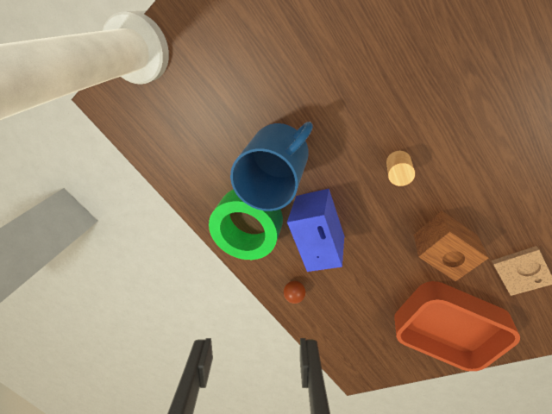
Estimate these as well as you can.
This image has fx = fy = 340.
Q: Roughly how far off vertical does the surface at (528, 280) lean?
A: 89°
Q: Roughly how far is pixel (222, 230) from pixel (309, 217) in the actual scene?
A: 166 mm
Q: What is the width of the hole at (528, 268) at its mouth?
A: 31 mm
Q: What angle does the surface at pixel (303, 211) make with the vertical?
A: 0°
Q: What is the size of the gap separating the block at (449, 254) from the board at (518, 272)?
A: 51 mm
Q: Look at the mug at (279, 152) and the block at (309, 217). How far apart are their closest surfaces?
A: 34 mm
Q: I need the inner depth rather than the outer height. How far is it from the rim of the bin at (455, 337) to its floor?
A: 35 mm
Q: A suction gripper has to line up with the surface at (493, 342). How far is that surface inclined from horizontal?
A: 90°
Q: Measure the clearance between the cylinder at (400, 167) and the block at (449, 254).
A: 87 mm
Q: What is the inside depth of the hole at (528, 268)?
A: 5 mm
